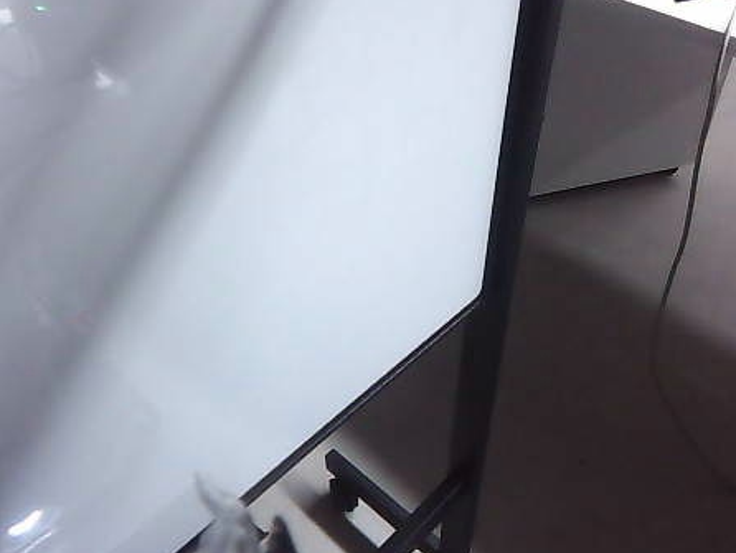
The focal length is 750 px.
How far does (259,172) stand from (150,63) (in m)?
0.101

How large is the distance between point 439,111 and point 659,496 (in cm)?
104.6

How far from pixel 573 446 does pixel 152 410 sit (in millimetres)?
1105

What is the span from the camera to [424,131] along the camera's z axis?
520mm

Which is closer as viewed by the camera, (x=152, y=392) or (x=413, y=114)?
(x=152, y=392)

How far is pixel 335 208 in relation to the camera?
0.484 meters

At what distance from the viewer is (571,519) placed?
129.8 centimetres

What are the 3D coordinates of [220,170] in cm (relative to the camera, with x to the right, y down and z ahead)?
(-7.8, -5.6, 38.8)

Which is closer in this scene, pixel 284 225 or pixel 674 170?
pixel 284 225

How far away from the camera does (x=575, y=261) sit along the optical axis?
1.759 m

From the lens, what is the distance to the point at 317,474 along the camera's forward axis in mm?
1365

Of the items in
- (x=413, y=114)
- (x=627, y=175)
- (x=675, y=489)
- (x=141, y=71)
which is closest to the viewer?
(x=141, y=71)

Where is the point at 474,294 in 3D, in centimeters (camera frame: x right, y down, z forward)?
(10.2, 1.7, 72.4)

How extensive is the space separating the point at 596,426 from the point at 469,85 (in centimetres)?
104.8

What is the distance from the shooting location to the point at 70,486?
0.420 meters

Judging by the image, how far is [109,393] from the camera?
1.338 ft

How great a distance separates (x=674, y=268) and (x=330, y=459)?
3.066ft

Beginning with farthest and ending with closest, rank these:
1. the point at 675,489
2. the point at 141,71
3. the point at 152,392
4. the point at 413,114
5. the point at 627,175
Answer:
the point at 627,175 > the point at 675,489 > the point at 413,114 > the point at 152,392 > the point at 141,71

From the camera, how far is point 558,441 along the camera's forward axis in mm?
1407

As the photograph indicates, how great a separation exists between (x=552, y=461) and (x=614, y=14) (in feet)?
2.518

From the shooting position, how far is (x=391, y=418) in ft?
4.709

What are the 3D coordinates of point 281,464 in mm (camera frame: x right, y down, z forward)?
(-69, 148, 595)

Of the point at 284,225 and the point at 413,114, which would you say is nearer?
the point at 284,225
